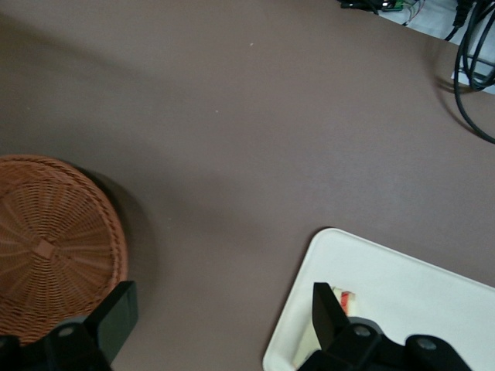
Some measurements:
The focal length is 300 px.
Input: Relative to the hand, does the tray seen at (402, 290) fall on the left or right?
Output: right
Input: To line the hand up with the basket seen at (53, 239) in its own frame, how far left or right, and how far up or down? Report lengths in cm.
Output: left 29.2cm; down 7.6cm
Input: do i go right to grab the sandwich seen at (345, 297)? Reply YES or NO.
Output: YES
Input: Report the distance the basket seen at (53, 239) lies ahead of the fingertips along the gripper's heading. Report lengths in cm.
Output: 29.5cm
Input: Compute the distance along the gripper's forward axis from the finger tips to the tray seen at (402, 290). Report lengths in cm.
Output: 27.8cm
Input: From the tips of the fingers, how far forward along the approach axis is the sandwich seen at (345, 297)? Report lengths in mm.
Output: 276mm
